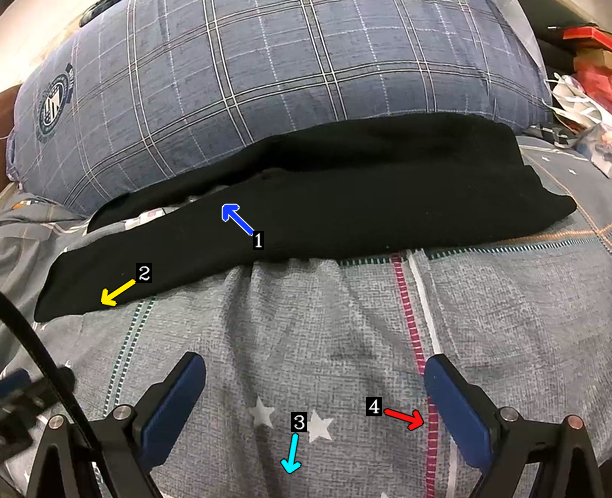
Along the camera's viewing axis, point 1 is 23 cm out.
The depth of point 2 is 19 cm.
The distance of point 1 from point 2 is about 14 cm.
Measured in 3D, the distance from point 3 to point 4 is 7 cm.
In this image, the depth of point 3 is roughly 9 cm.
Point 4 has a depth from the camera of 10 cm.
